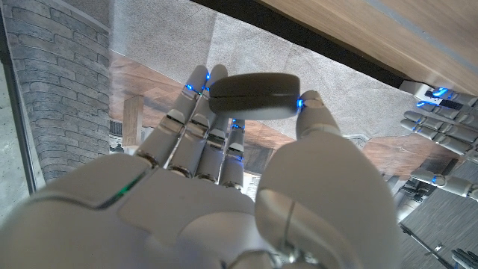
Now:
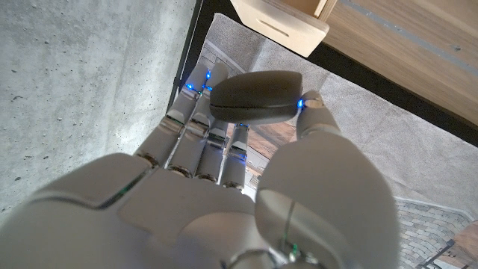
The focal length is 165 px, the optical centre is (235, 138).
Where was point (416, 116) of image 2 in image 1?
[314, 53]
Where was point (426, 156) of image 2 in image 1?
[328, 93]
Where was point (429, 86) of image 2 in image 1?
[317, 14]
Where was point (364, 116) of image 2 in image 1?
[267, 63]
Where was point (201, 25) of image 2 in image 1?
out of view
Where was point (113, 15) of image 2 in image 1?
out of view
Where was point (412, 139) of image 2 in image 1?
[315, 78]
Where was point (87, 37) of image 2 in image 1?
out of view
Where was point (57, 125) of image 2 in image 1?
out of view
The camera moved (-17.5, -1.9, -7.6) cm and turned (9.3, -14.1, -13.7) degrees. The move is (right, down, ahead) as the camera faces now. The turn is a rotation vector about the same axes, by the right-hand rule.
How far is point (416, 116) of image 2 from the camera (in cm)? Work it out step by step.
Match in image 1: (314, 53)
Lens distortion: small, but non-square pixels can throw off triangulation
Depth ≈ 52.1 cm
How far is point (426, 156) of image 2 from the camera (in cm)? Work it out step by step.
Match in image 1: (328, 93)
Lens distortion: small
With the camera's turn undone = (328, 93) rotated by (-9.3, 14.1, 13.7) degrees = (395, 147)
Shift in x = 395 − 426 = -31 px
Pixels from centre = 395 − 235 = 160 px
Depth = (focal length × move right − pixels from centre × move ahead) ÷ shift = (165 × (-17.5) − 160 × (-7.6)) ÷ (-31) = (-2887.5 − (-1216)) ÷ (-31) = -1671.5 ÷ (-31) = 53.9 cm
